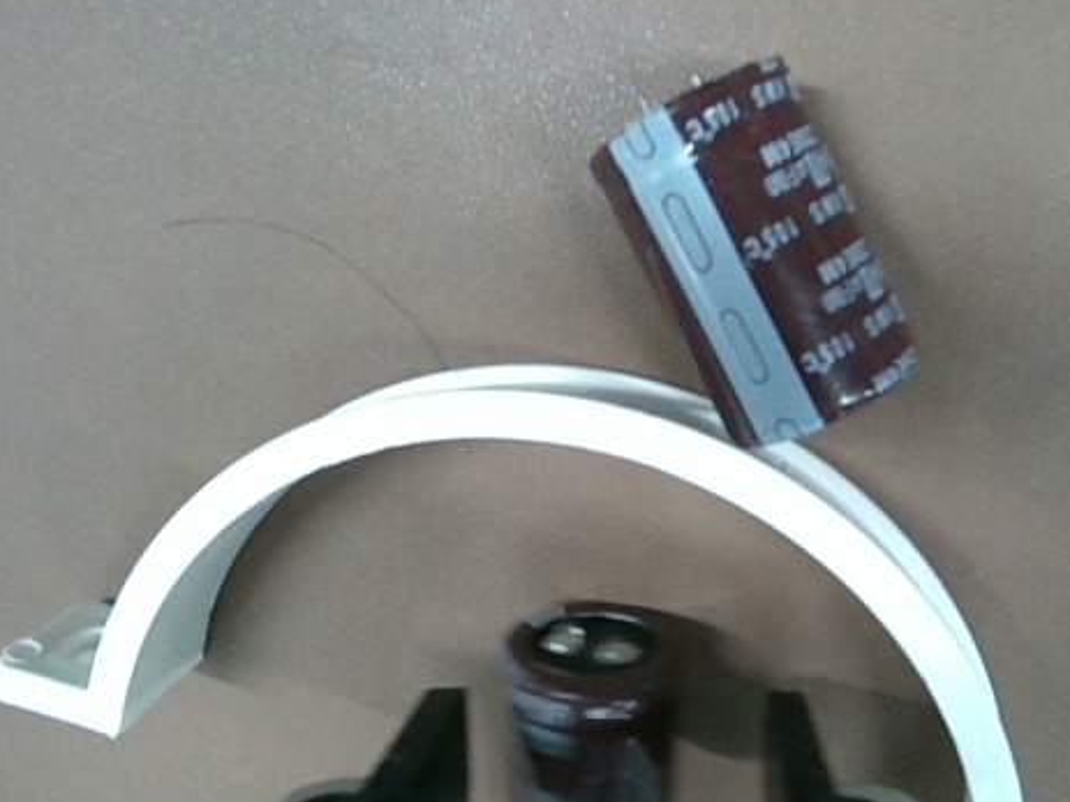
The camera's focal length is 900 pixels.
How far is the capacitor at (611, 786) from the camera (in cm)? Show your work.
True span ≈ 2.6 cm
Edge pixels: (511, 786), (669, 786)
Apparent span = 669 - 511 = 158 px
Depth = focal length * true span / apparent span = 900 * 2.6 / 158 = 14.8 cm
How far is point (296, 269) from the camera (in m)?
0.15
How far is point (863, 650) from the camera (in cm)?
15.7
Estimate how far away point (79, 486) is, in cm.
17.3
